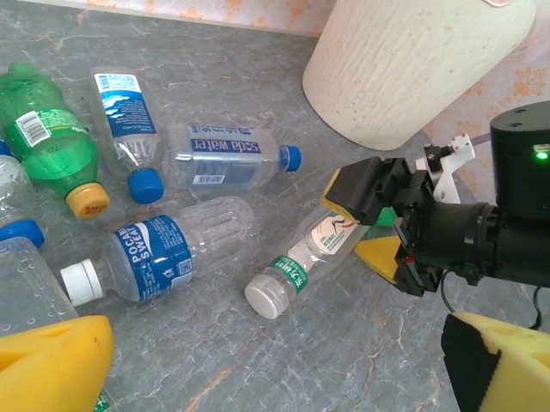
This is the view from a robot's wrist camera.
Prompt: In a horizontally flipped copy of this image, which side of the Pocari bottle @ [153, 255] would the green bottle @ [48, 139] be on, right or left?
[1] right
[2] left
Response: 1

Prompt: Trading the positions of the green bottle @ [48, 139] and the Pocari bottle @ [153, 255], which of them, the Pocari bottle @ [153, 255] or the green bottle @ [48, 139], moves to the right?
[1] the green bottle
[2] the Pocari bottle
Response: 1

